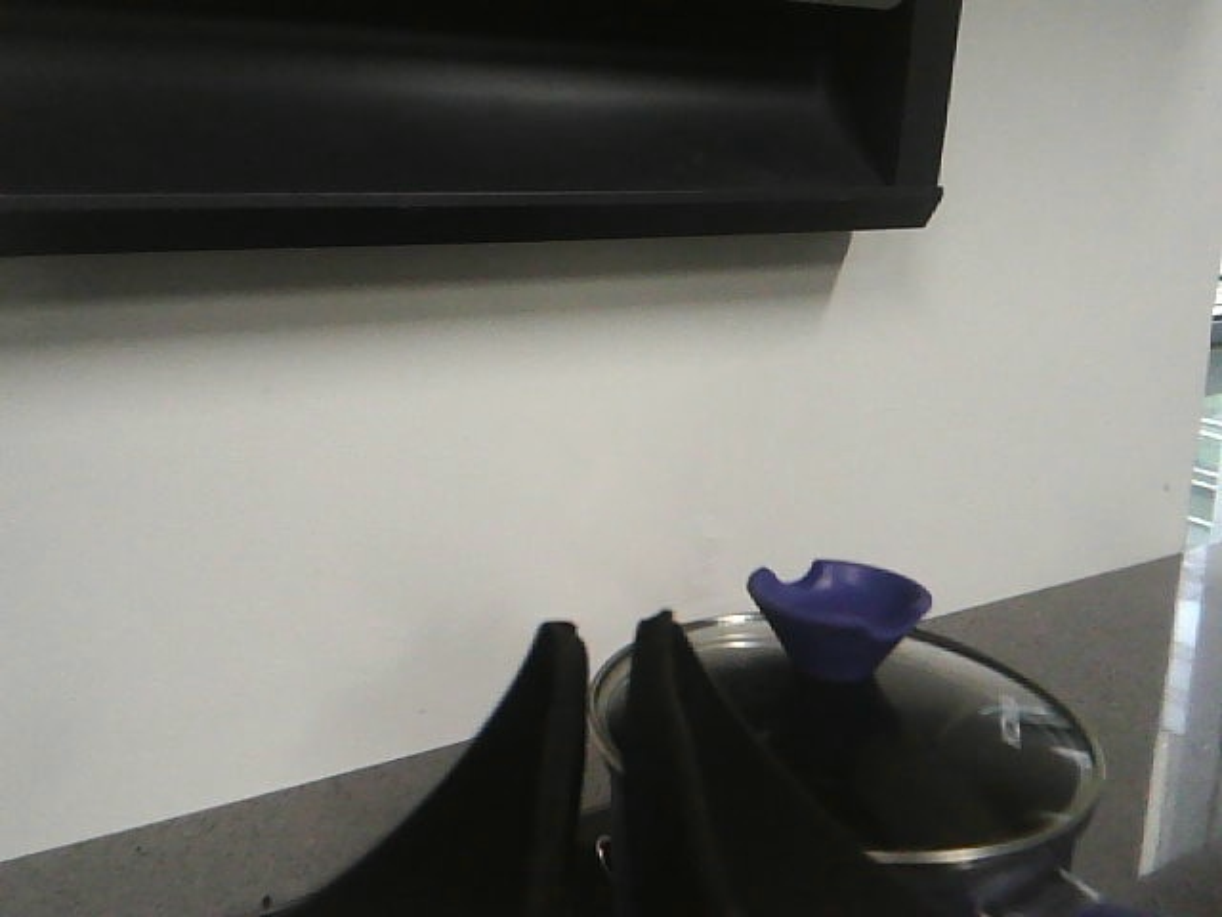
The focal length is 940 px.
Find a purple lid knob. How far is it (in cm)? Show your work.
Location: (837, 619)
Opposite edges: (768, 620), (919, 620)
Apparent size = 919 − 768 = 151 px
Real size ≈ 4.8 cm
Distance from the camera = focal length × real size ÷ apparent size = 940 × 4.8 ÷ 151 = 29.9 cm
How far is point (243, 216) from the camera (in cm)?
38.0
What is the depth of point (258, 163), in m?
0.396
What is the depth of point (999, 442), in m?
0.703
